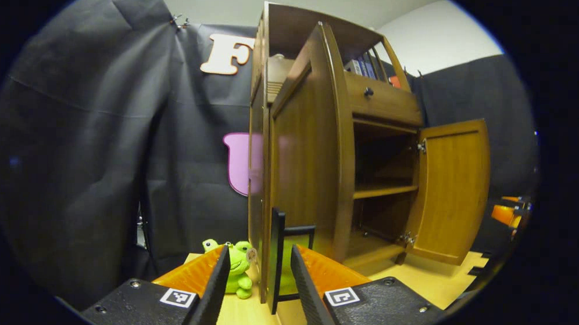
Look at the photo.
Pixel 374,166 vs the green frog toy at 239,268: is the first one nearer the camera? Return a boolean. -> False
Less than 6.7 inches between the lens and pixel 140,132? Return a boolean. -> False
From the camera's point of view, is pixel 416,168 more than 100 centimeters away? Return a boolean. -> False
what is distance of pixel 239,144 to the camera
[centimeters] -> The camera is 70.7 centimeters from pixel 239,144.
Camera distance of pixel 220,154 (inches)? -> 26.9 inches.
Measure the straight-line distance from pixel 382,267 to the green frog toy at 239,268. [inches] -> Roughly 21.7 inches in a straight line.
